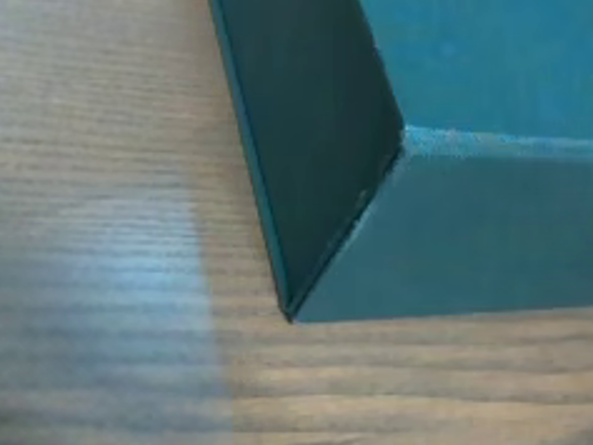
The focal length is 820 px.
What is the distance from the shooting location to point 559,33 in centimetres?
21.2

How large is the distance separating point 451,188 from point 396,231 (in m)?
0.019

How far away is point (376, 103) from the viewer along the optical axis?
18.6 centimetres

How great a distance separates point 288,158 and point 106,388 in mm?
80

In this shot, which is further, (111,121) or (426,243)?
(111,121)

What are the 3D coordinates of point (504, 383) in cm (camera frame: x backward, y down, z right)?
(-24.6, 5.0, 6.4)

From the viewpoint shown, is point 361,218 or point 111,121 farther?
point 111,121

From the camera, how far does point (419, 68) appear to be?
0.185m

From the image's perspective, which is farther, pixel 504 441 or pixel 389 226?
pixel 504 441

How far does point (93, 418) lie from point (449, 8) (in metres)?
0.133

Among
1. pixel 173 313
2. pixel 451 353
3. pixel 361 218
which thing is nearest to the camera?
pixel 361 218

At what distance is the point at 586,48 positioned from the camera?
21.2cm

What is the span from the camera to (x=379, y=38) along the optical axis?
0.187m

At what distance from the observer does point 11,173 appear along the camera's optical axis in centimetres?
23.1

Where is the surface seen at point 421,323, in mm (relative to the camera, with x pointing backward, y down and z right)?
(-248, 31, 39)

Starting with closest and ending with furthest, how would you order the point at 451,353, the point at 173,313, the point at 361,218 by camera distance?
the point at 361,218
the point at 173,313
the point at 451,353

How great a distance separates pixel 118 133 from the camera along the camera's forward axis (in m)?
0.251

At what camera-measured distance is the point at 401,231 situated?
0.201 metres

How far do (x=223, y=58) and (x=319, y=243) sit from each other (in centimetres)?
9.6

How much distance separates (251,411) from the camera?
0.213 metres

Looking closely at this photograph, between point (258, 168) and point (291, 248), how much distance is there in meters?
0.035

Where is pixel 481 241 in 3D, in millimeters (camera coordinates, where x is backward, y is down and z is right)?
(-216, 5, 50)

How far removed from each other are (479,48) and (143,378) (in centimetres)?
11.7
